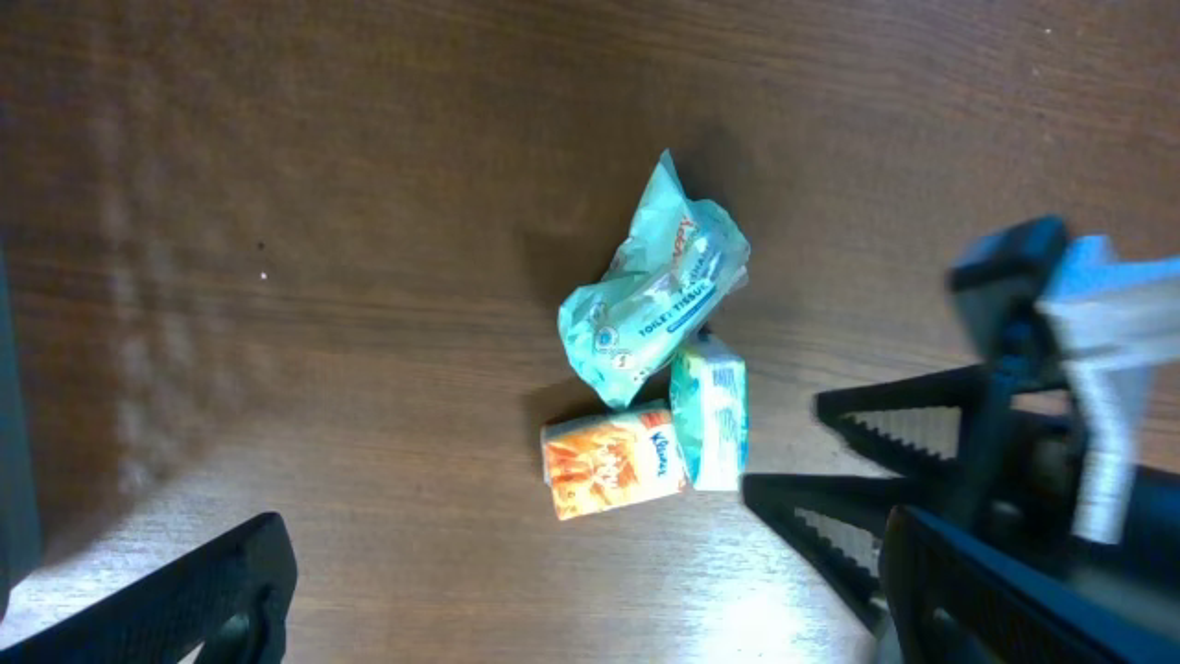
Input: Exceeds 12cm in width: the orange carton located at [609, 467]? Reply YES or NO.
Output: NO
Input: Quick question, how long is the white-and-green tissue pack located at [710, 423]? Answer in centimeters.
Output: 8.5cm
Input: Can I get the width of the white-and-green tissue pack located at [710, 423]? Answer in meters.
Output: 0.041m
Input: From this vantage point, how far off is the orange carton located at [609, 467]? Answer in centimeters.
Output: 33.3cm
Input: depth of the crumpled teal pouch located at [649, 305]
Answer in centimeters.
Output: 29.4cm
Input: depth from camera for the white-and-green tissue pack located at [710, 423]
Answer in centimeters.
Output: 30.5cm
